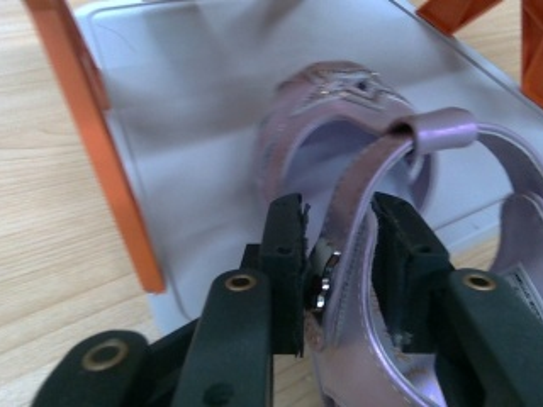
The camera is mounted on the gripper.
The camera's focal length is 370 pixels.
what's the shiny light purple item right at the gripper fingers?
A sandal
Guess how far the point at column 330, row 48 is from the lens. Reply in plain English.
Approximately 246 millimeters.
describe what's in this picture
A black gripper has its fingers around the strap of a shiny lilac sandal, with another lilac shoe on a white panel with orange supports behind it, above a light wood-grain surface.
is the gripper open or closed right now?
Partly closed, with a strap between the fingers
